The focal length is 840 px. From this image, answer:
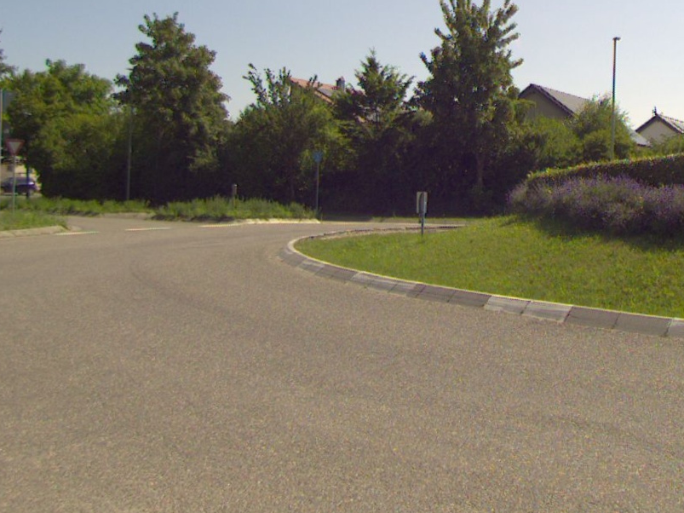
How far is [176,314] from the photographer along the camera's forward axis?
8.44 m

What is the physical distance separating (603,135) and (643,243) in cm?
3246

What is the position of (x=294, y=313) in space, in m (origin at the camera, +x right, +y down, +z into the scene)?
(-0.45, 0.53, 8.44)

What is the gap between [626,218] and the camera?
12307 mm

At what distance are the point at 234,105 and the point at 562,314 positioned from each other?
42353mm

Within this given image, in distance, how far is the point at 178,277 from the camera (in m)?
11.0

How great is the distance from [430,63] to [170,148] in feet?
57.1

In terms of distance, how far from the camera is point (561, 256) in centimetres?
1183

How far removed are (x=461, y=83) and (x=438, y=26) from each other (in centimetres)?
424

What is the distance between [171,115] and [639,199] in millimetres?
39403

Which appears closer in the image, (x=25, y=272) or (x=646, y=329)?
(x=646, y=329)

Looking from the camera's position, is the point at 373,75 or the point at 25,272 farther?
the point at 373,75

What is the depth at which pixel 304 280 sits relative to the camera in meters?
10.8

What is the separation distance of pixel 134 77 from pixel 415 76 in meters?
18.2

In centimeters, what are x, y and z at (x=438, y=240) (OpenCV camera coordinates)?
(173, -28, 1492)

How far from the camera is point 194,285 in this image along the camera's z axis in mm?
10432

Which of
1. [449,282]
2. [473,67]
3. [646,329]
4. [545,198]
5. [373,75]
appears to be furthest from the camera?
[373,75]

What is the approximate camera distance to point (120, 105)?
56.1 meters

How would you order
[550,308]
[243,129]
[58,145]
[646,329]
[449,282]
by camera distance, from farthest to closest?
[58,145] → [243,129] → [449,282] → [550,308] → [646,329]

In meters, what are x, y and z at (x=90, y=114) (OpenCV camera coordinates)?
(-16.45, -9.04, 56.59)

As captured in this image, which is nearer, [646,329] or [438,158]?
[646,329]

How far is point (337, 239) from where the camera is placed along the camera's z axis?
17485 millimetres

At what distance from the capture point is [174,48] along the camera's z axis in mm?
50392
